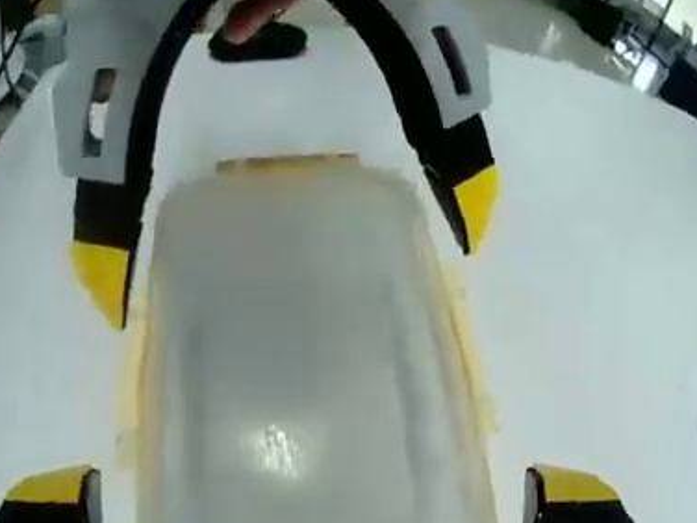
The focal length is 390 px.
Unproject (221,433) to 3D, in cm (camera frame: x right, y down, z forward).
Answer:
(-5.8, 7.9, 16.3)

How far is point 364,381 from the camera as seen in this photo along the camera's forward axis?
0.186 meters

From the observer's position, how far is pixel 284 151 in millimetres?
275

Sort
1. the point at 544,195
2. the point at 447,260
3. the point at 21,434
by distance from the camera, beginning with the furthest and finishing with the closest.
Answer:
1. the point at 544,195
2. the point at 447,260
3. the point at 21,434

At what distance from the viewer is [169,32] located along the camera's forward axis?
79 millimetres

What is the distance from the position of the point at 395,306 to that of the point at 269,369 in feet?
0.247

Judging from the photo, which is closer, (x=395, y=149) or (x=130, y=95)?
(x=130, y=95)

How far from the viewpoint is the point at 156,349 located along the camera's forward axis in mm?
180

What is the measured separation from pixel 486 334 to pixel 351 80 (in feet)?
0.847

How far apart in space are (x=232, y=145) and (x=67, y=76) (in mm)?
201

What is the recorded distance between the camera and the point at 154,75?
86 mm

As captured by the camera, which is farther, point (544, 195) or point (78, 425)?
point (544, 195)

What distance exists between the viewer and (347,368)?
189 millimetres

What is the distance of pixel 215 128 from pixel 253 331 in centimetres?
17.5

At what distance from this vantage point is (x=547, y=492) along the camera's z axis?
82mm

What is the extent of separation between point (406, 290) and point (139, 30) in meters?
0.181

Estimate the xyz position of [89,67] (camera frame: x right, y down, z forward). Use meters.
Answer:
(-0.064, -0.052, 0.076)

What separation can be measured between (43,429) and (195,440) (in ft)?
0.294

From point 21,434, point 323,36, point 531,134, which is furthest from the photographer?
point 323,36

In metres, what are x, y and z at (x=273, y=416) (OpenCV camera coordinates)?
(-0.034, 0.072, 0.171)

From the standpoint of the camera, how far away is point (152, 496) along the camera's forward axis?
0.461 ft

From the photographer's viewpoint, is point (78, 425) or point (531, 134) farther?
point (531, 134)

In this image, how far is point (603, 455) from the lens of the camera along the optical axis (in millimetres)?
178
